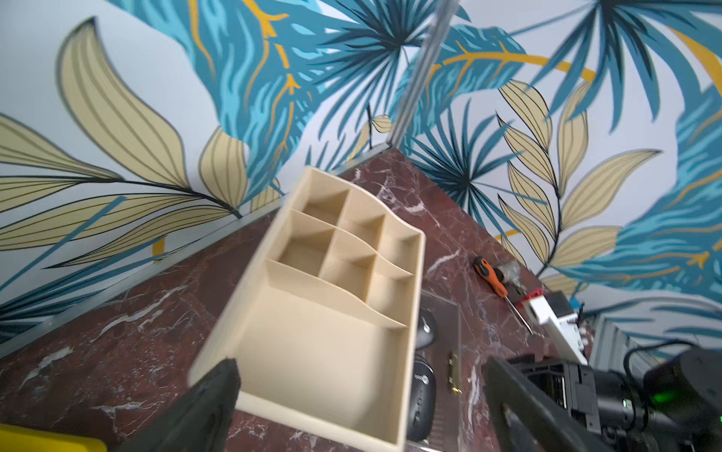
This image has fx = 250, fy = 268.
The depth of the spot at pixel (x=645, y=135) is 460mm.
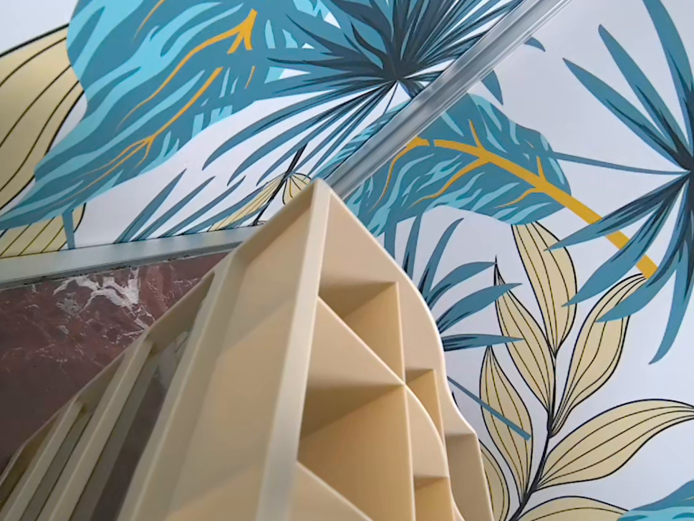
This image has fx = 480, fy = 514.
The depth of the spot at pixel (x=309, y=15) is 403mm.
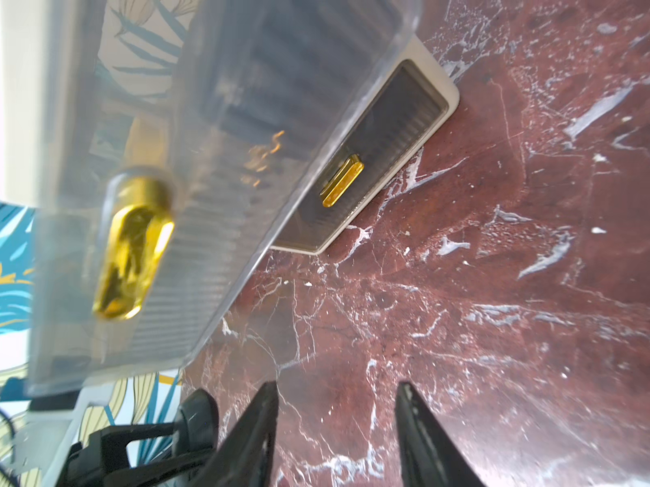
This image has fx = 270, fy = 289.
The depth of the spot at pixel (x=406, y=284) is 240mm.
